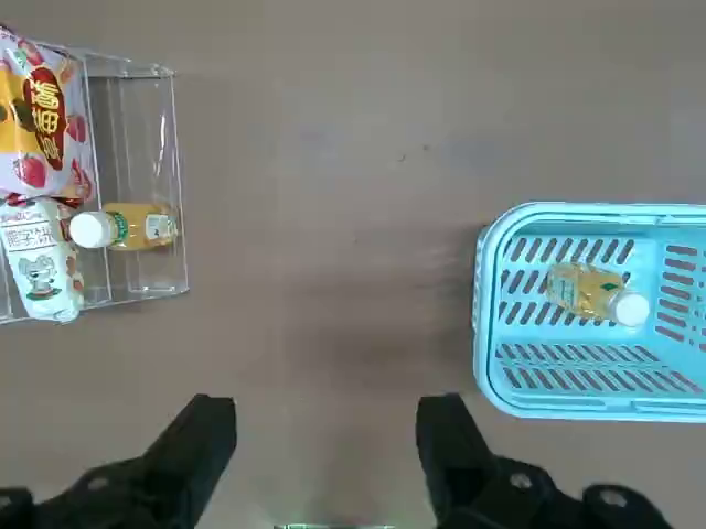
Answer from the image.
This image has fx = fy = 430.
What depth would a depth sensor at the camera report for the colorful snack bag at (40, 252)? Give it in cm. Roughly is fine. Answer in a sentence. The range from the camera to the colorful snack bag at (40, 252) is 47cm.
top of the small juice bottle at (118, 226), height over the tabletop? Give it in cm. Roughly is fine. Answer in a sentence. The top of the small juice bottle at (118, 226) is 16cm above the tabletop.
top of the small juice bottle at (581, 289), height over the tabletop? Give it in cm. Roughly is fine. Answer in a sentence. The top of the small juice bottle at (581, 289) is 16cm above the tabletop.
